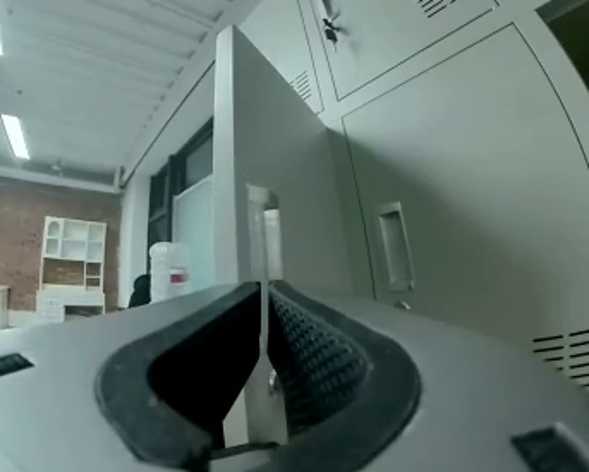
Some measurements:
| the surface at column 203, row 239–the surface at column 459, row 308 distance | 240.5 centimeters |
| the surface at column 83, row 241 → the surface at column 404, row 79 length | 489.9 centimeters |
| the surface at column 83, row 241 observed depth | 360.2 centimeters |
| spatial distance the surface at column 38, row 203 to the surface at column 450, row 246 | 513.6 centimeters |
